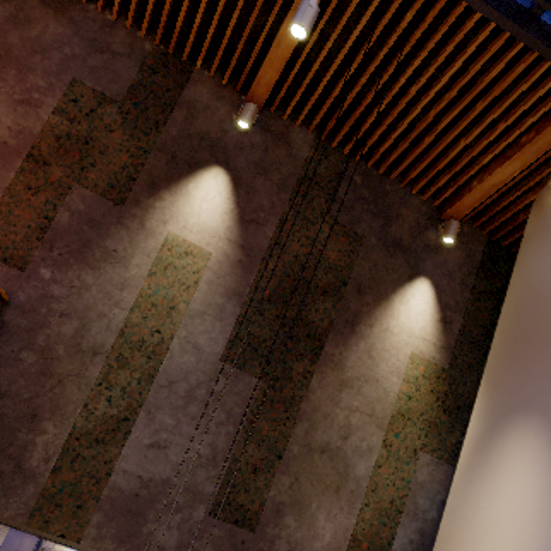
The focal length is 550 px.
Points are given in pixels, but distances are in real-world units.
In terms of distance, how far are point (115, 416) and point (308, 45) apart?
13.3 feet

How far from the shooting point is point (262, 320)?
5.71 meters

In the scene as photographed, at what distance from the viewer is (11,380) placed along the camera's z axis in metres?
4.85

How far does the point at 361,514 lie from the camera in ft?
18.4

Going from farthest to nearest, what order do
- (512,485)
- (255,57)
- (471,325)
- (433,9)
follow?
(471,325) > (255,57) > (433,9) > (512,485)

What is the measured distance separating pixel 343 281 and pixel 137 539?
10.9 ft

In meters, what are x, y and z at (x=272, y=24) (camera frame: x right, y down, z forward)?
(-0.03, -2.50, 5.68)

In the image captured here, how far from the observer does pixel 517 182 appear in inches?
251

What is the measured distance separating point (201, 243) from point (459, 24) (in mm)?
3196

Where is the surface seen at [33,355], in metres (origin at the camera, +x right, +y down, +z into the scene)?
(-2.21, 0.74, 4.95)

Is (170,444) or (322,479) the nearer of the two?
(170,444)

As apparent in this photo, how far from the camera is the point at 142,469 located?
503cm

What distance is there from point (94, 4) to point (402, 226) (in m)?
4.10

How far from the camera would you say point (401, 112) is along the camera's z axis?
6.06 m

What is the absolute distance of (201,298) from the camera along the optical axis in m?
5.55

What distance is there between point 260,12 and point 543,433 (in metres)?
4.80

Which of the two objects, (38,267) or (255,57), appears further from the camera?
(255,57)

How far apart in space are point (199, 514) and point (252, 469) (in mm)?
653

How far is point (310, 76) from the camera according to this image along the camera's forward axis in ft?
19.0

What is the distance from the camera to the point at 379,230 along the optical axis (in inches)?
252

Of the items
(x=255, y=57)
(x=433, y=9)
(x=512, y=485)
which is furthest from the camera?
(x=255, y=57)

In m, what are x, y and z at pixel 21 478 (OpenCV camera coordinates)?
(-2.23, 1.79, 4.70)

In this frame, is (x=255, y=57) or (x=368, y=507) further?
(x=255, y=57)
